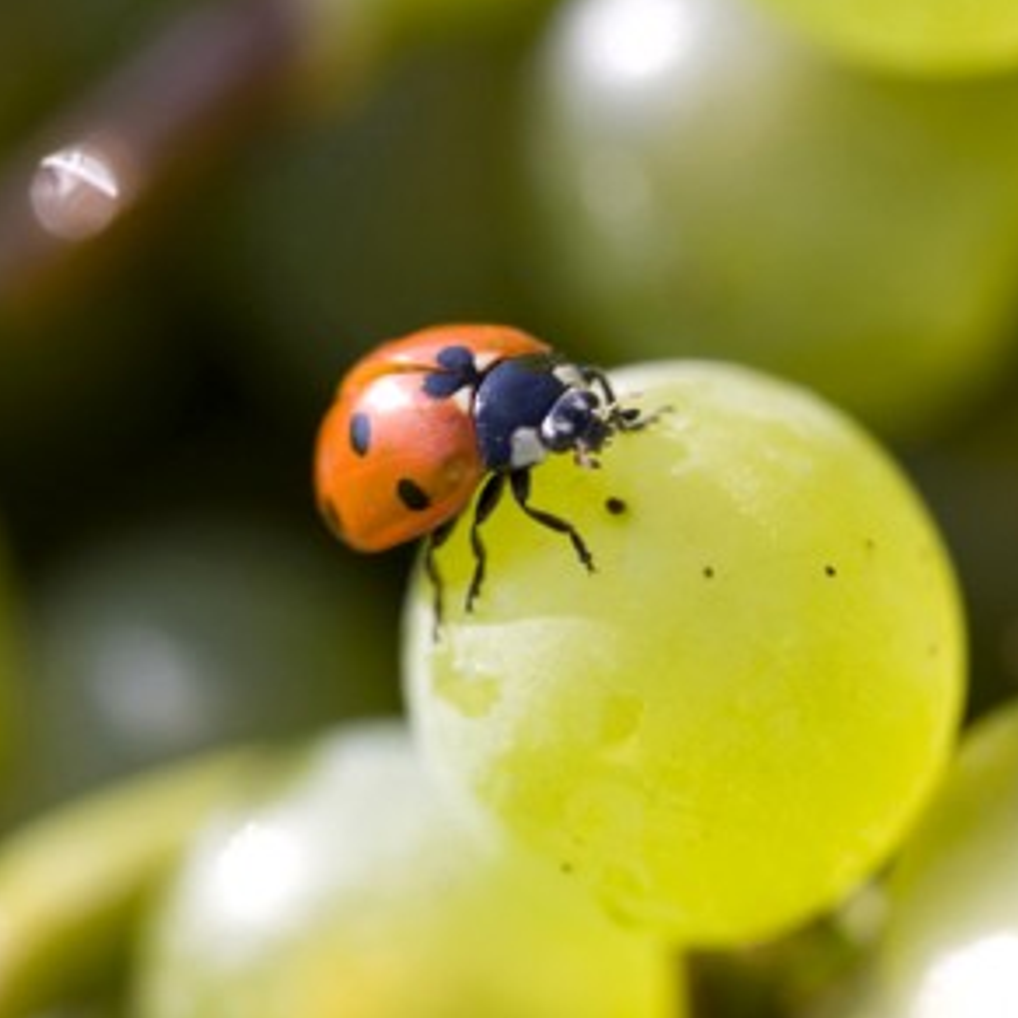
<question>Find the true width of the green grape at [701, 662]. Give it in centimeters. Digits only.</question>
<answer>1.1</answer>
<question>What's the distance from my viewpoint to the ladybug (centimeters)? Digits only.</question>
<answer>10.0</answer>
